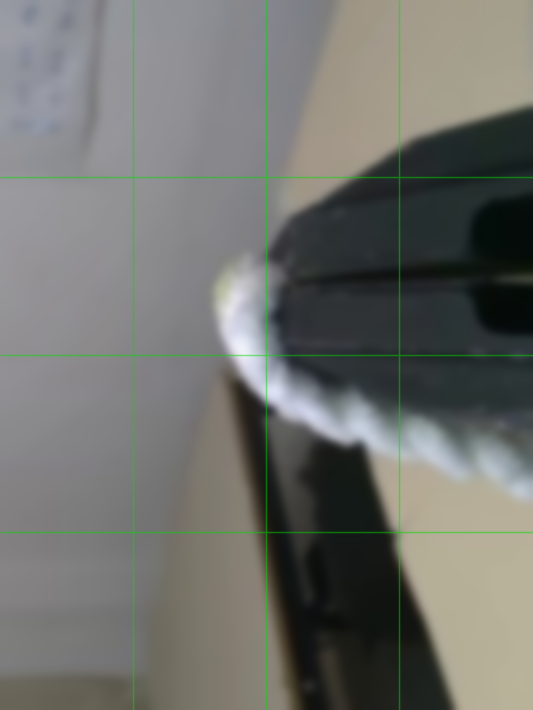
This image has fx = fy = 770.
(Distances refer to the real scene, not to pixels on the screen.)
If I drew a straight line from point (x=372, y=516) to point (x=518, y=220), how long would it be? I get 1.81 meters.
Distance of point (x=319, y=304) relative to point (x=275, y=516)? Around 1.17 meters, point to point.
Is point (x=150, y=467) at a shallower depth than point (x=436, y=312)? No
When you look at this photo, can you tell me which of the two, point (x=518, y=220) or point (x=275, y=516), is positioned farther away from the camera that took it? Point (x=275, y=516) sits farther back.
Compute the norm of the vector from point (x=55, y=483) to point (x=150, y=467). It's about 0.25 meters.
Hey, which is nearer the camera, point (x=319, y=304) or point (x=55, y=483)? Pretty sure it's point (x=319, y=304).
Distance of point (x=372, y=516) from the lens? Looks like 1.84 meters.
